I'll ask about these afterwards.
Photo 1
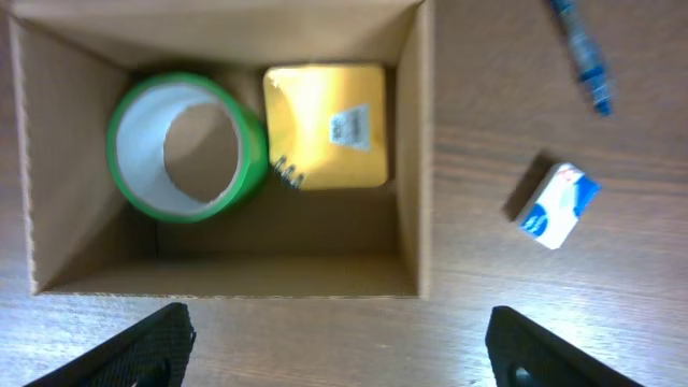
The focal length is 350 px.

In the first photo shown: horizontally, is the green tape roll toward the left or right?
left
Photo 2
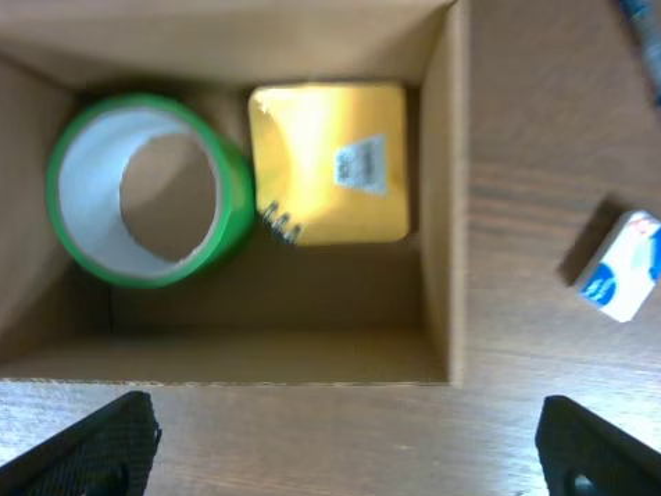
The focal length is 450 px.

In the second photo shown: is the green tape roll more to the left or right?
left
